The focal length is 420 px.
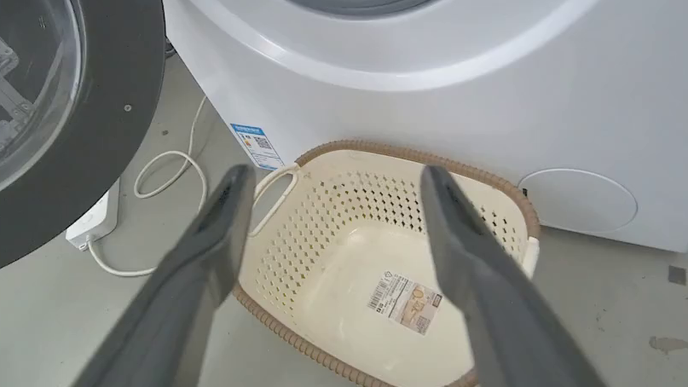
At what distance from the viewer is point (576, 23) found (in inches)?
11.84

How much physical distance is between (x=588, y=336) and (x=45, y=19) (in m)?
0.611

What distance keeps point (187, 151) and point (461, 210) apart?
0.913 meters

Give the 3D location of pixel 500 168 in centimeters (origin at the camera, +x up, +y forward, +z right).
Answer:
(2.9, 46.6, 17.2)

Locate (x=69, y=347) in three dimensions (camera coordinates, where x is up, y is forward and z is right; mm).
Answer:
(-250, 672, -445)

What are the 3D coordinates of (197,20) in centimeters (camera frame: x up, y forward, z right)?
(21.4, 48.7, -18.1)

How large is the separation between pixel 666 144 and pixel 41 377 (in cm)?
87.1

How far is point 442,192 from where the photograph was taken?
98 millimetres

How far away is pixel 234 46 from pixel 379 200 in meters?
0.280

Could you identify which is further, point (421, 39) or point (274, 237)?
point (274, 237)

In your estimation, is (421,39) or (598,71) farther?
(421,39)

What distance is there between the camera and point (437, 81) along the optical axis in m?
0.410

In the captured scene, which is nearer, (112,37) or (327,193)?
(112,37)

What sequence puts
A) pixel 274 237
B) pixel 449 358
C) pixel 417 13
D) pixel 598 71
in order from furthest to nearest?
pixel 274 237, pixel 449 358, pixel 417 13, pixel 598 71

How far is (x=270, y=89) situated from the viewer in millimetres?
536

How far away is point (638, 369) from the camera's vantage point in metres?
0.436

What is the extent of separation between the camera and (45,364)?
0.663m

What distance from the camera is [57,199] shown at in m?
0.424

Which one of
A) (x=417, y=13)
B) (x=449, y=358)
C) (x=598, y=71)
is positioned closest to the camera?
(x=598, y=71)

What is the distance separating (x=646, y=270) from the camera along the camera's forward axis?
1.598ft

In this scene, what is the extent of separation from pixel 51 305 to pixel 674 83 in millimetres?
934

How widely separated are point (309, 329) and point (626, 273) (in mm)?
379

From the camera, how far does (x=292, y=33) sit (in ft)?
1.520
